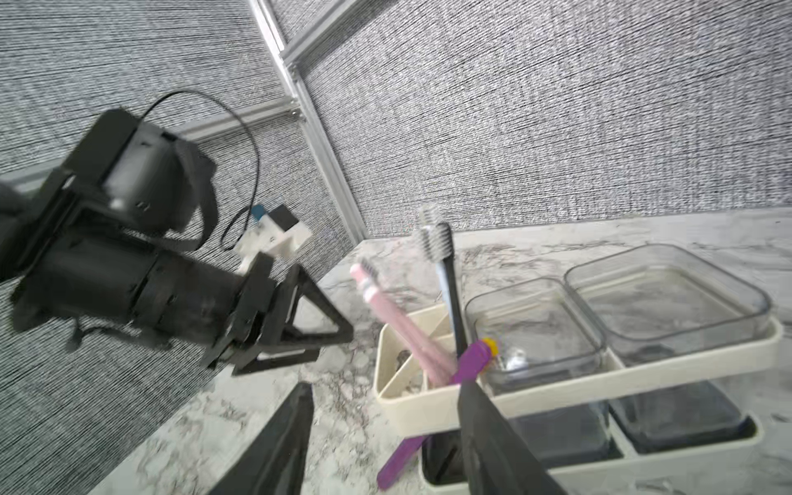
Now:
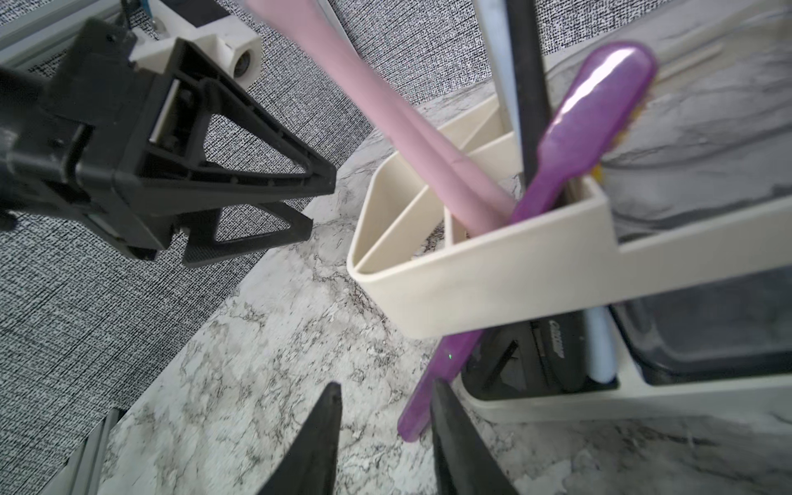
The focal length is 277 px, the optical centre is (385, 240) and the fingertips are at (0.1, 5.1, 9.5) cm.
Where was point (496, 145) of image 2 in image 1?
[446, 338]
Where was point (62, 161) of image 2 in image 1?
[248, 331]
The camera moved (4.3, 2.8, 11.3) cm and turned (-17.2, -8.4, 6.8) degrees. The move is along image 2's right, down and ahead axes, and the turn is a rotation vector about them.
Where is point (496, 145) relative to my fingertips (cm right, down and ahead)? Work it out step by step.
Same point in image 1: (446, 338)
Lens distortion: small, but non-square pixels can throw off triangulation
Depth by eye ≈ 9.7 cm
Right of the camera ≈ 3.9 cm
Down from the camera ≈ -3.1 cm
From the fingertips = (right, down, depth) − fingertips = (3.9, -3.1, 9.7) − (0.1, 5.1, 9.5) = (3.8, -8.2, 0.2) cm
Would closing now pinch that exact spot? no
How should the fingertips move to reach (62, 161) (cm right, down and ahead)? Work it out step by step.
Same point in image 1: (248, 331)
Lens distortion: small
With the camera's turn undone = (248, 331) rotated by (17.2, 8.4, -6.8) degrees = (307, 254)
Parallax in x = 307 − 62 = 245 px
Pixels from centre = 307 − 385 = -78 px
Depth = (focal length × move right − pixels from centre × move ahead) ÷ parallax = (277 × 4.3 − (-78) × 11.3) ÷ 245 = (1191.1 − (-881.4)) ÷ 245 = 2072.5 ÷ 245 = 8.5 cm
Right of the camera ≈ -10.0 cm
Down from the camera ≈ -2.2 cm
From the fingertips = (right, down, depth) − fingertips = (-10.0, -2.2, 8.5) − (0.1, 5.1, 9.5) = (-10.1, -7.3, -1.0) cm
Would closing now pinch that exact spot? no
